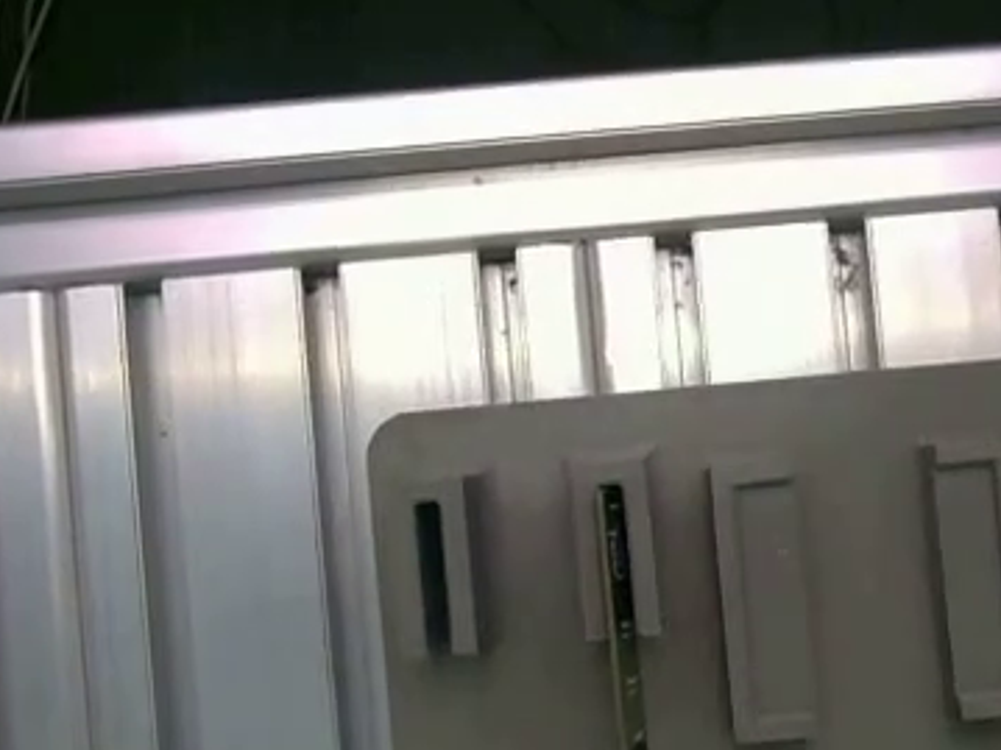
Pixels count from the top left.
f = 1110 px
What's the minimum gripper opening that fits around the small grey slot block at (762,561)? In cm, please. Just the number.
1.8
How far from the camera would you say the small grey slot block at (762,561) is? In cm, please. Just the number.
23.2
Give the true size of the small grey slot block at (762,561) along its longest axis. In cm, please. Just the number.
5.8
